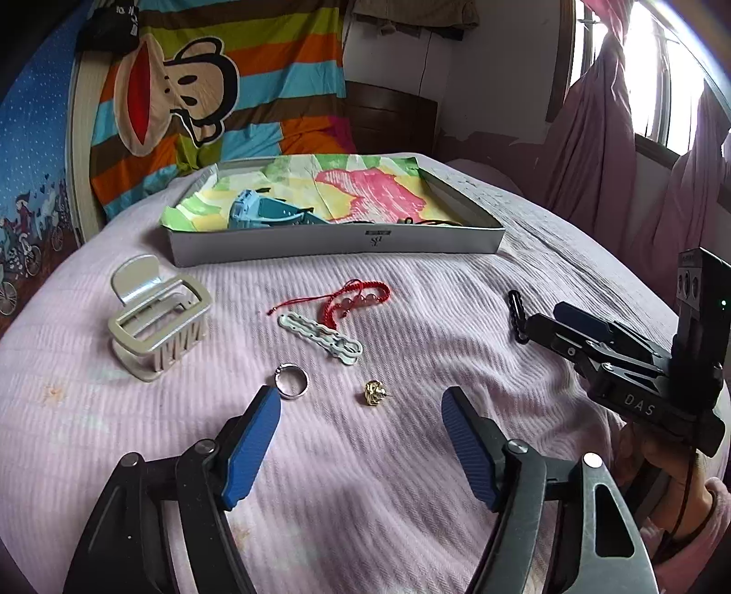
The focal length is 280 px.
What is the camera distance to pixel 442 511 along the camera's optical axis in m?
0.11

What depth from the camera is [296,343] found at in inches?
6.72

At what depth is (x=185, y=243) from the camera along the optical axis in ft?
0.62

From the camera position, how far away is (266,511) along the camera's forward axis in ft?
0.29

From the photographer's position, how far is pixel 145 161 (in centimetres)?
76.7

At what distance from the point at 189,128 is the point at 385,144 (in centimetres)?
111.6

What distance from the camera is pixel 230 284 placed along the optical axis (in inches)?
7.33

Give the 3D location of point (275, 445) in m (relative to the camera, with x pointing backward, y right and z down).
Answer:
(-0.115, -0.039, 0.058)

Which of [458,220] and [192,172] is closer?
[458,220]

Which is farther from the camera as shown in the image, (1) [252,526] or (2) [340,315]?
(2) [340,315]

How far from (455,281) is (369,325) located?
3.88 inches

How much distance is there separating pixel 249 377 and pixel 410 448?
0.10 m

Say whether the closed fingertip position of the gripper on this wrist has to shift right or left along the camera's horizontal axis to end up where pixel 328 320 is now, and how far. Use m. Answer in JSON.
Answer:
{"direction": "left", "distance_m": 0.021}

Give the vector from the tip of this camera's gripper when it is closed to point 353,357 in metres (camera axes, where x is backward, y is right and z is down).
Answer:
(-0.038, -0.004, -0.012)

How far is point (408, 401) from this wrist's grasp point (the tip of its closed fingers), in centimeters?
4.3

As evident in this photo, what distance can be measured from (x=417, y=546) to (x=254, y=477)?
7.7cm

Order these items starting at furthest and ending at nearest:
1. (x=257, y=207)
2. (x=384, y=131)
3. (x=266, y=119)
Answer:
(x=384, y=131) → (x=266, y=119) → (x=257, y=207)

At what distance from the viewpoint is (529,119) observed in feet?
2.87

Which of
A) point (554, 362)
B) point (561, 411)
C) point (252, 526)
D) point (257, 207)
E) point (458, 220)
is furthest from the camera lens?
point (458, 220)

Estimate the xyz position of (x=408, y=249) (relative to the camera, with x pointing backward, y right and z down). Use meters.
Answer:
(-0.260, 0.045, -0.066)

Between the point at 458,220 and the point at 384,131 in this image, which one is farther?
the point at 384,131

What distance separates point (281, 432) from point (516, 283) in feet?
0.79

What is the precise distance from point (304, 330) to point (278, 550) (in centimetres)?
13.0

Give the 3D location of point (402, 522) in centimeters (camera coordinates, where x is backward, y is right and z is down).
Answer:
(-10.3, 1.9, 9.3)

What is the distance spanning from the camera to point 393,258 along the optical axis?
0.24 m

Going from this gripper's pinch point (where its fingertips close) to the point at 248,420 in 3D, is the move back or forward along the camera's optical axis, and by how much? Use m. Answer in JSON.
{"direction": "back", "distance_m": 0.043}

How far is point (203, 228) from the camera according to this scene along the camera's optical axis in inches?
9.47
